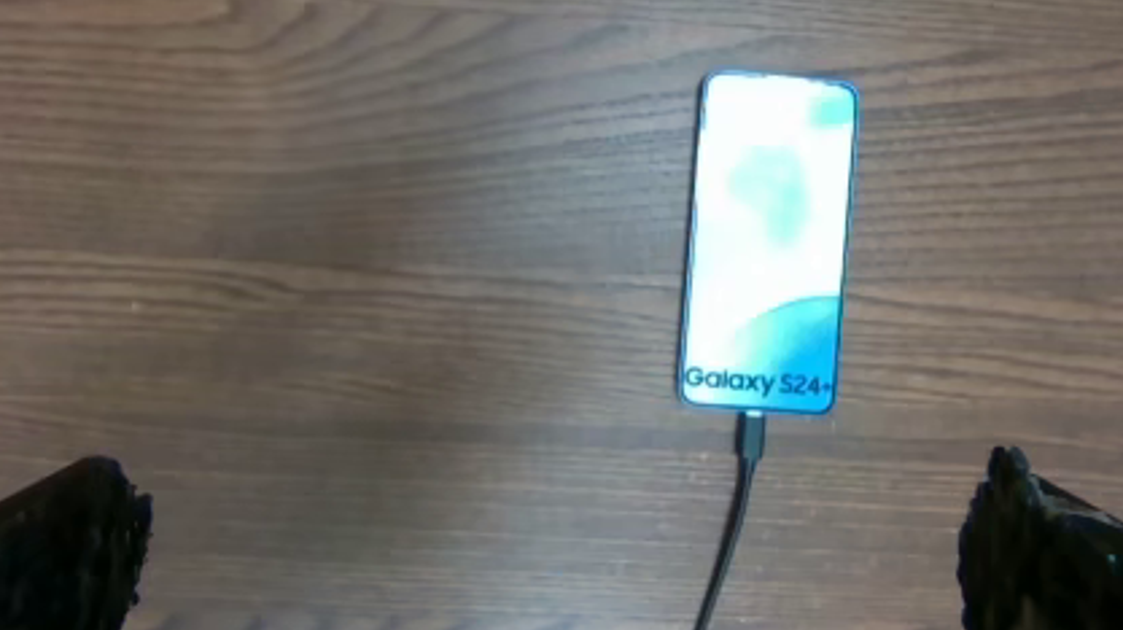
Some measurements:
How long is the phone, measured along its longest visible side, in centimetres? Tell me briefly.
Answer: Lengthwise, the phone comes in at around 15.8 cm.
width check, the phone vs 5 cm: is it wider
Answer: Yes
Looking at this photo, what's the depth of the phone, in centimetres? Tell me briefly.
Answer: The phone is at a depth of 41.3 cm.
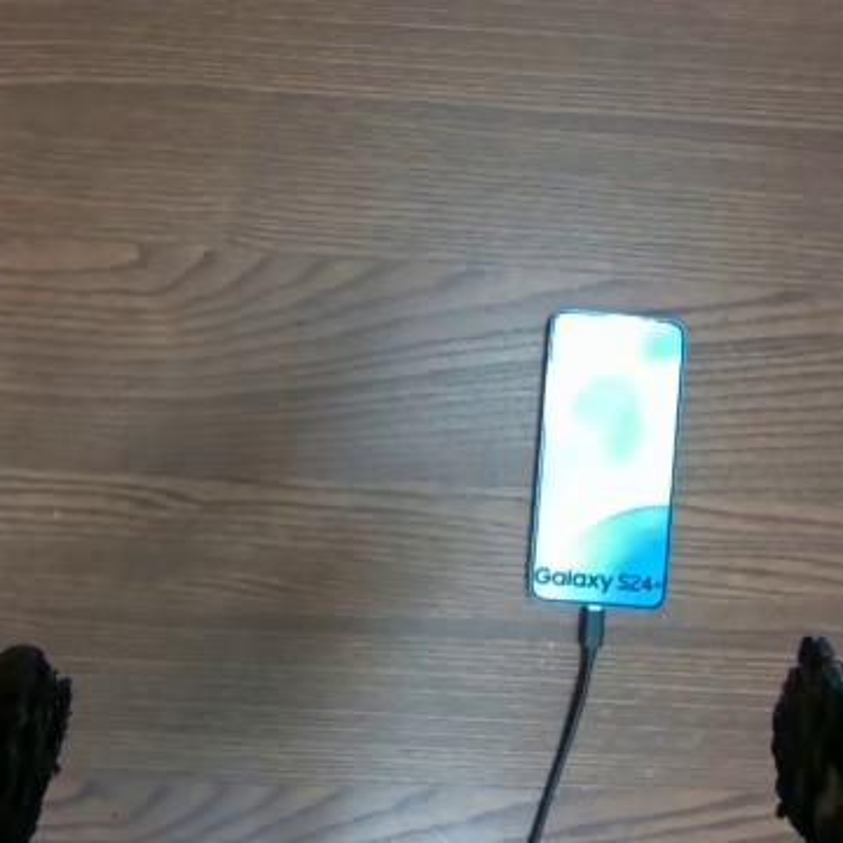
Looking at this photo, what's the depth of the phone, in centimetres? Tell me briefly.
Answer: The phone is at a depth of 41.3 cm.
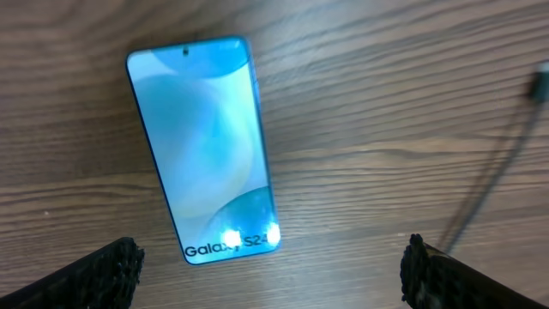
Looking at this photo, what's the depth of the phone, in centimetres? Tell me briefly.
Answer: The phone is at a depth of 16.8 cm.
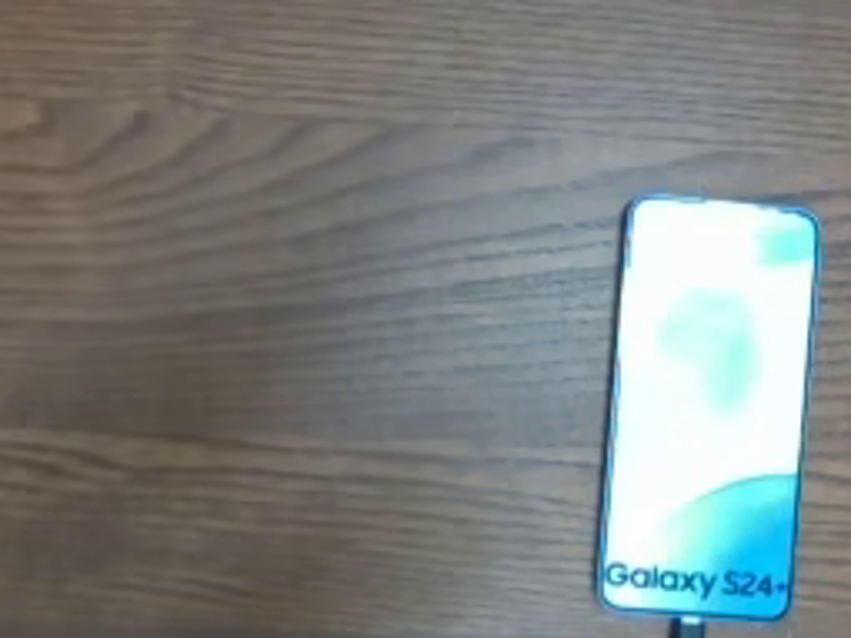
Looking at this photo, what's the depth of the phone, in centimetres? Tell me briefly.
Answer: The phone is at a depth of 41.3 cm.
